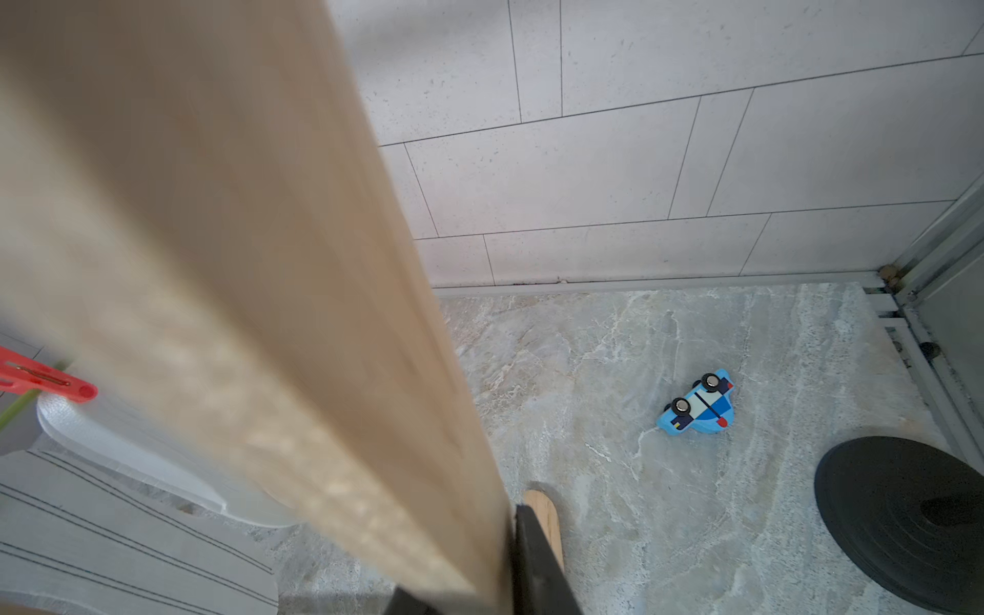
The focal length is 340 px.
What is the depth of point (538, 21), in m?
0.26
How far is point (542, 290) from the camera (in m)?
0.48
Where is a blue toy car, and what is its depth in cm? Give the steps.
Location: (702, 411)
Edges: (674, 434), (733, 387)
Apparent size = √((733 - 674)² + (434 - 387)²) = 75 px
True size ≈ 7.4 cm
Distance = focal length × true size / apparent size = 340 × 7.4 / 75 = 33.5 cm
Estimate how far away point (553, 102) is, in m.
0.31
